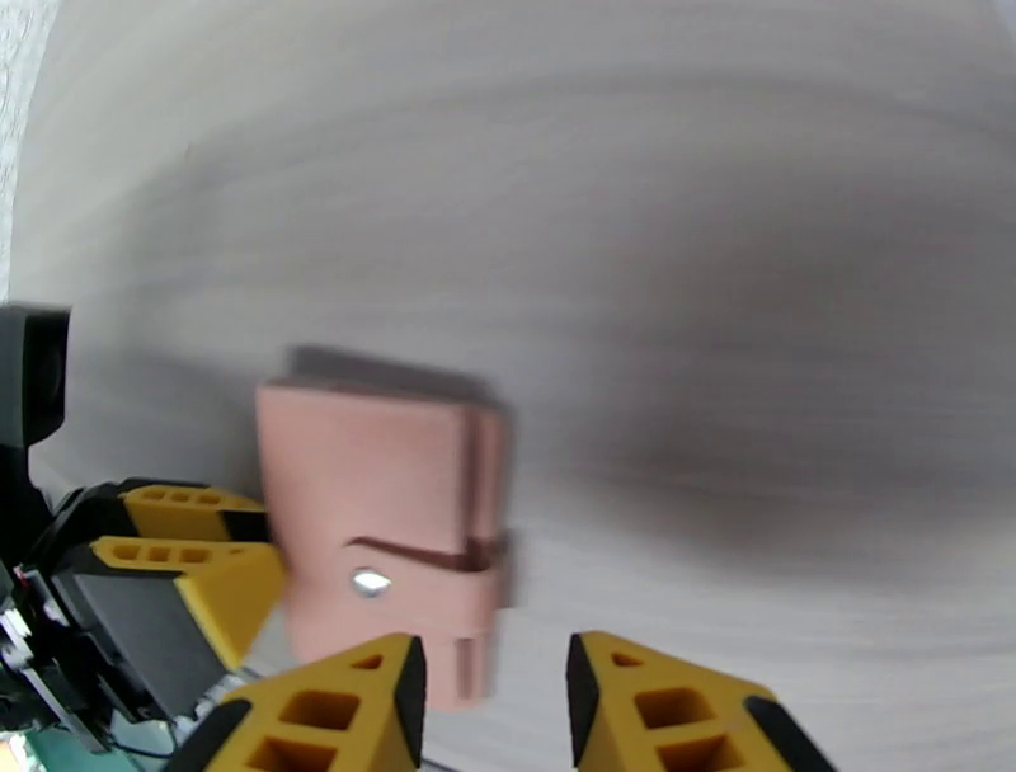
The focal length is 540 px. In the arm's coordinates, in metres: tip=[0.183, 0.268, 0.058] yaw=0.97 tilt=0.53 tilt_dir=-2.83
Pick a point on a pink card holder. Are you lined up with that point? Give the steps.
Pink card holder: pixel (382, 484)
Going straight down, the gripper lands at: (595, 551)
Gap right in the picture: about -0.055 m
Gap up in the picture: about 0.017 m
Picture right, in the arm's axes = (cos(yaw), sin(yaw)) = (cos(0.97), sin(0.97)) = (0.565, 0.825)
Picture up, in the arm's axes = (-sin(yaw), cos(yaw)) = (-0.825, 0.565)
Move = gap right * picture right + gap up * picture up = -0.055 * (0.565, 0.825) + 0.017 * (-0.825, 0.565) = (-0.045, -0.036) m
Target = tip + move = (0.183, 0.268) + (-0.045, -0.036) = (0.138, 0.232) m
Length of the move = sqrt((-0.045)^2 + (-0.036)^2) = 0.058 m
Lined up (within 0.02 m)? 0.058 >= 0.02, so no
